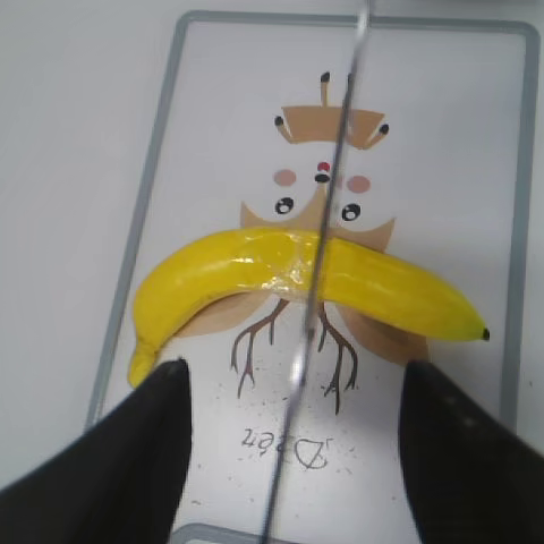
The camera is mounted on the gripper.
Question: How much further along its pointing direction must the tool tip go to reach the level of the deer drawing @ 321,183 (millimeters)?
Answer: 226 mm

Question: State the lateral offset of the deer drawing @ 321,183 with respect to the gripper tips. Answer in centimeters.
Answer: right: 1.9 cm

